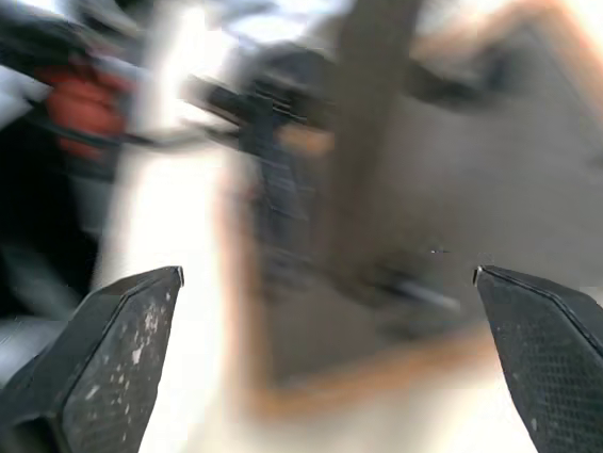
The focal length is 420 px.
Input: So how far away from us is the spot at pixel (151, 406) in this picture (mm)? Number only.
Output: 80
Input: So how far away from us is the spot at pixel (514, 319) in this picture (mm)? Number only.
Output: 85
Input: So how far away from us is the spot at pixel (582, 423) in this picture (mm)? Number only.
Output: 63
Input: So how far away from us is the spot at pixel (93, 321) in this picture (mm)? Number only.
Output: 68
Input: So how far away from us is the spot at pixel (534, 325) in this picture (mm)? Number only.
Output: 78
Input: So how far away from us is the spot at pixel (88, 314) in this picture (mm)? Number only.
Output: 70
